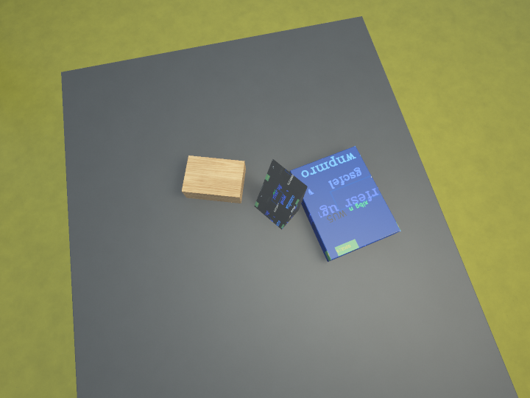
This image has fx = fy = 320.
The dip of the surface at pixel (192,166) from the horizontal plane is 0°.
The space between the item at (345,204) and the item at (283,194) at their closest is 0.007 meters.
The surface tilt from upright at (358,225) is 90°.
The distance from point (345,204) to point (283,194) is 0.098 meters.
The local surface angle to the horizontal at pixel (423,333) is 0°.
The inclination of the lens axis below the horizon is 73°.
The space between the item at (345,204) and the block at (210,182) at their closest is 0.066 meters.
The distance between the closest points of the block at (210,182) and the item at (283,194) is 0.020 meters.
